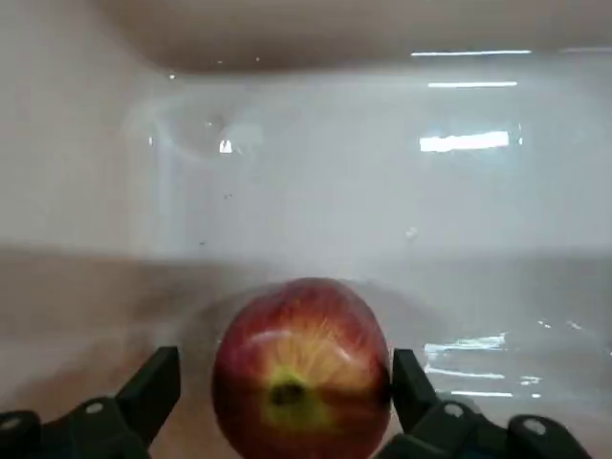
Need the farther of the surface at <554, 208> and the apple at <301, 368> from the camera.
the surface at <554, 208>
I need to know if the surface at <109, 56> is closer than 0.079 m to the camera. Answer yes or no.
no
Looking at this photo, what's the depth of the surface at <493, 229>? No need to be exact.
0.18 m
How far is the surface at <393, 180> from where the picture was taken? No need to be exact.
0.19 m
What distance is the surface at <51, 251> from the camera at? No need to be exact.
0.14 m
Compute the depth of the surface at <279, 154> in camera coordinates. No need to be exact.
0.19 m
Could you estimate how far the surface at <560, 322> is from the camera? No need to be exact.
0.18 m
